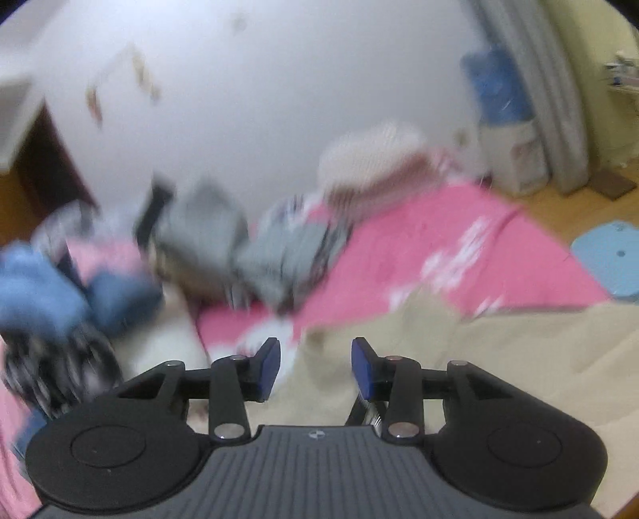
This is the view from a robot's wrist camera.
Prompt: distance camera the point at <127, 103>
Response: 1.341 meters

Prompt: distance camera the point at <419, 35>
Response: 1.082 meters

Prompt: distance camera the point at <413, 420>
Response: 0.062 meters

